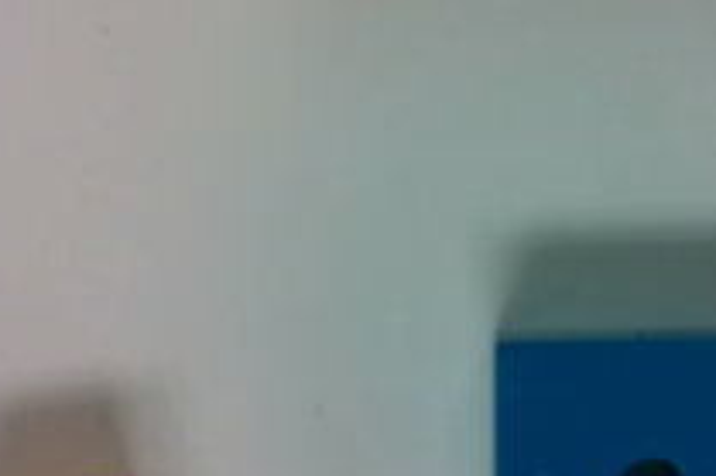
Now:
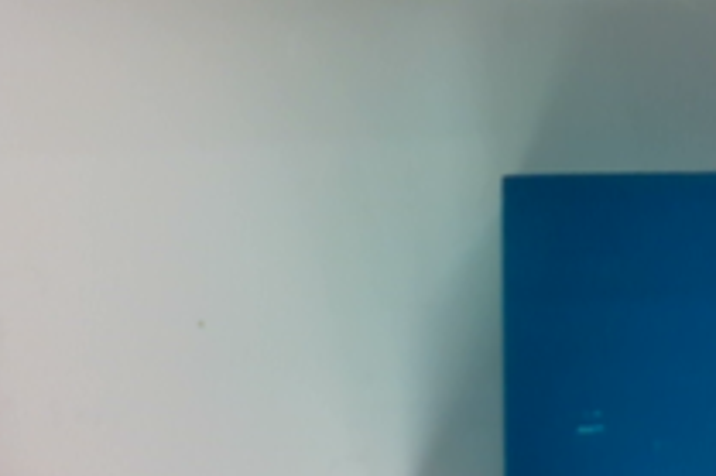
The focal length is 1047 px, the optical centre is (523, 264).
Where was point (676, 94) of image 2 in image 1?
[600, 271]
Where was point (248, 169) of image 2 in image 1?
[348, 317]
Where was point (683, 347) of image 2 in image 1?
[594, 433]
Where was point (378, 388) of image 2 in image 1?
[424, 445]
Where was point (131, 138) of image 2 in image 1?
[281, 299]
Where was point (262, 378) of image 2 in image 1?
[356, 439]
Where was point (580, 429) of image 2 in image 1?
out of view
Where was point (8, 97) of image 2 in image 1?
[209, 276]
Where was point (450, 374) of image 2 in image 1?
[466, 437]
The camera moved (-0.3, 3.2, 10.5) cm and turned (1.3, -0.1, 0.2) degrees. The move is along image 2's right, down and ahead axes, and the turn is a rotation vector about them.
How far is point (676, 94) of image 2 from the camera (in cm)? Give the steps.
Match in image 1: (600, 271)
Lens distortion: small
Without the rotation = (600, 271) rotated by (-1.3, 0.1, -0.2) degrees = (602, 294)
Disparity in y = 294 − 94 = 200 px
Pixels from centre = 294 − 264 = 30 px
Depth = (focal length × move down − pixels from centre × move ahead) / disparity = (1047 × 3.2 − 30 × 10.5) / 200 = (3350.4 − 315) / 200 = 3035.4 / 200 = 15.2 cm
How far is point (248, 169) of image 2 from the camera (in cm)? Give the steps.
Match in image 1: (348, 317)
Lens distortion: small
Without the rotation = (348, 317) rotated by (-1.3, 0.1, -0.2) degrees = (350, 341)
Disparity in y = 341 − 169 = 172 px
Pixels from centre = 341 − 264 = 77 px
Depth = (focal length × move down − pixels from centre × move ahead) / disparity = (1047 × 3.2 − 77 × 10.5) / 172 = (3350.4 − 808.5) / 172 = 2541.9 / 172 = 14.8 cm
